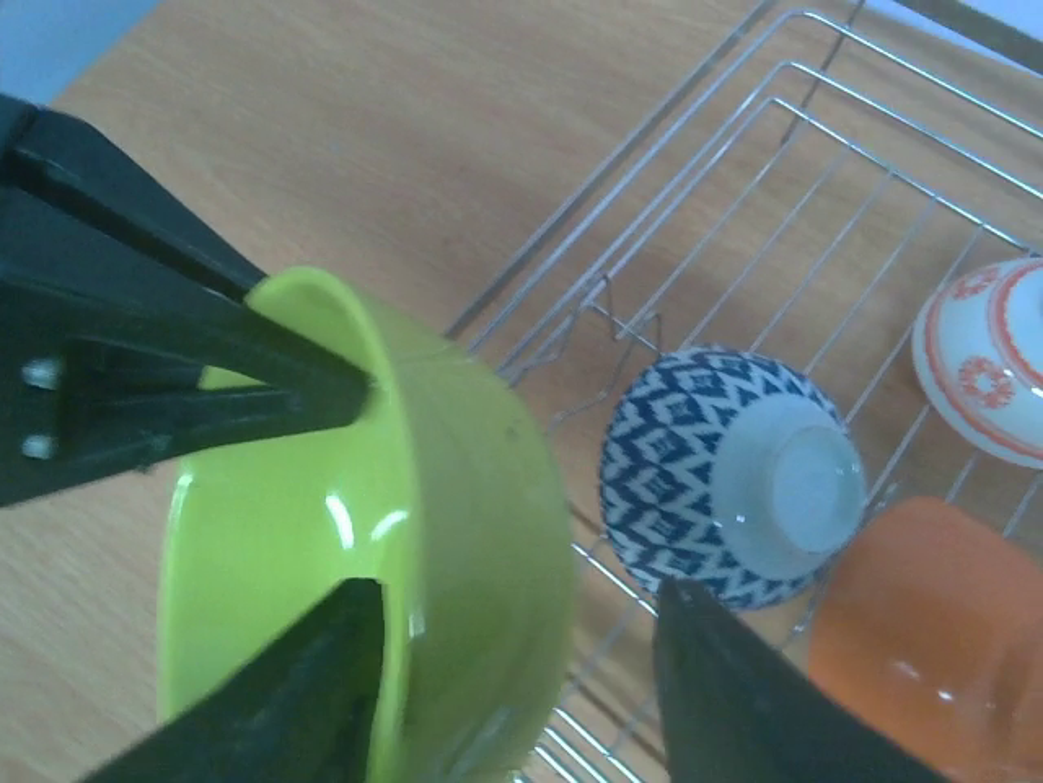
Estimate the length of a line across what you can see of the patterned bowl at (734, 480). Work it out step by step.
Physical size ≈ 9.8 cm
Edge pixels: (602, 453), (864, 504)
Size in pixels = √((864 − 602)² + (504 − 453)²) = 267 px
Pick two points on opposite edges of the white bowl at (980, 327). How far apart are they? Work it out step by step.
Physical size ≈ 9.2 cm
Edge pixels: (977, 269), (977, 447)
Size in pixels = 447 − 269 = 178 px
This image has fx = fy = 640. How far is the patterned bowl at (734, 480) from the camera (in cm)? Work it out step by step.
Distance from the camera = focal length × physical size ÷ size in pixels = 640 × 9.8 ÷ 267 = 23.5 cm
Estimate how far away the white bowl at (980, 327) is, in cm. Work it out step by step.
Distance from the camera = focal length × physical size ÷ size in pixels = 640 × 9.2 ÷ 178 = 33.1 cm
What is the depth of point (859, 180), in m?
0.41
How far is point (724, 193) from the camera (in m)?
0.41
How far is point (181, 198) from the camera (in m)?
0.42
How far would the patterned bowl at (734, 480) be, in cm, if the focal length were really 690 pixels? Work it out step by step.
Distance from the camera = focal length × physical size ÷ size in pixels = 690 × 9.8 ÷ 267 = 25.3 cm
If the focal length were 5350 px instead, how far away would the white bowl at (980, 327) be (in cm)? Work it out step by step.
Distance from the camera = focal length × physical size ÷ size in pixels = 5350 × 9.2 ÷ 178 = 276.5 cm
